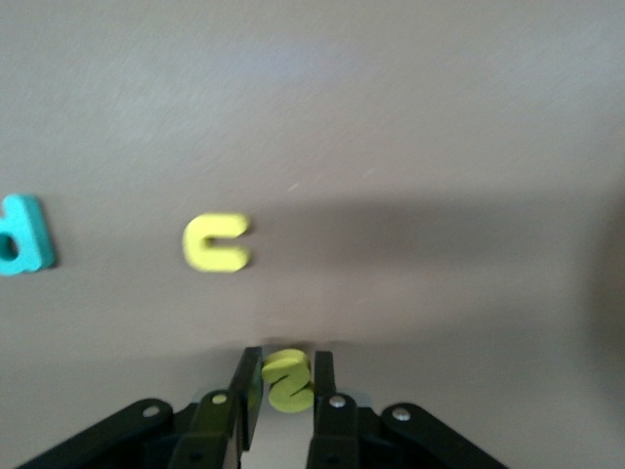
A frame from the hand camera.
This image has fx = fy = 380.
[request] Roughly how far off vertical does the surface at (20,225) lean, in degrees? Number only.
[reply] 89
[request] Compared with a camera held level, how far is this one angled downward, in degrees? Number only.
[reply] 80
